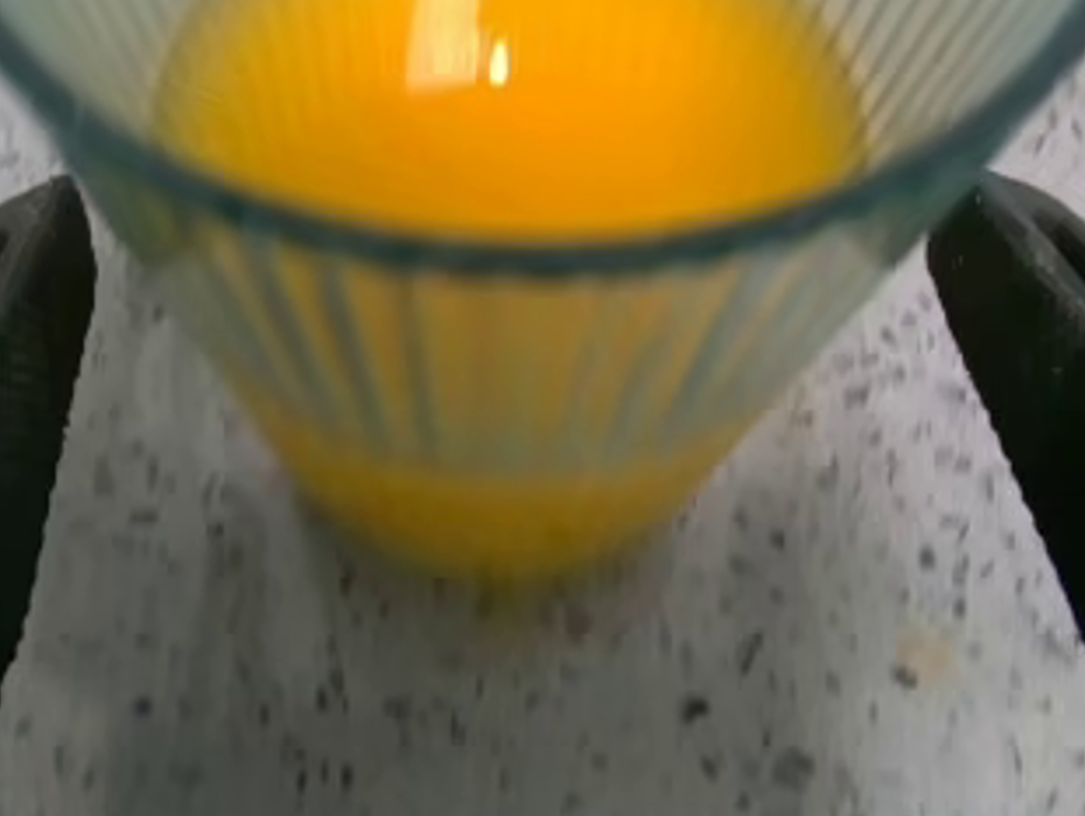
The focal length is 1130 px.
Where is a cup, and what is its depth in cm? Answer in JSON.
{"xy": [519, 383], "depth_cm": 7.2}
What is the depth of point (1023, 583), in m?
0.15
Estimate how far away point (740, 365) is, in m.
0.08
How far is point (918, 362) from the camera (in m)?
0.17
